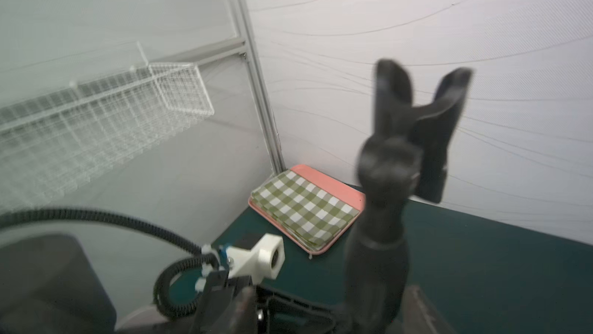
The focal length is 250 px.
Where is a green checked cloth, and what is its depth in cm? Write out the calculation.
Position in the image: (312, 213)
Endpoints: (284, 227), (318, 187)
Span in the image = √((318 - 284)² + (227 - 187)²) = 52 px
Physical span ≈ 15.1 cm
Depth = focal length · physical span / span in the image = 250 · 15.1 / 52 = 72.6 cm
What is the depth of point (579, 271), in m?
0.480
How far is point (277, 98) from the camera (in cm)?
73.7
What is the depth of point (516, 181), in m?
0.535
